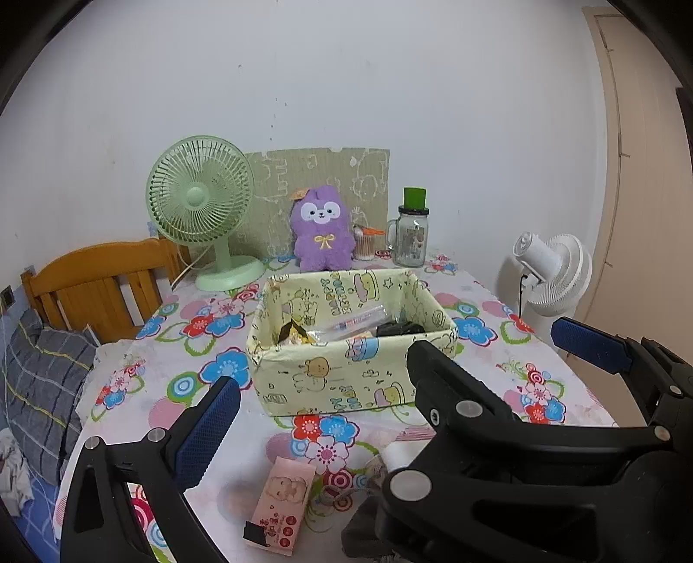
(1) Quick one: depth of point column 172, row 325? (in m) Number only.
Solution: 0.406
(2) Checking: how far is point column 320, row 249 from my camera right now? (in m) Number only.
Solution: 0.567
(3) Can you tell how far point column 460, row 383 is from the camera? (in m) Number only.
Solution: 0.074
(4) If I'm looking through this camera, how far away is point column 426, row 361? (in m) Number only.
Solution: 0.092
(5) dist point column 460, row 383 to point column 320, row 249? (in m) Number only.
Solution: 0.521
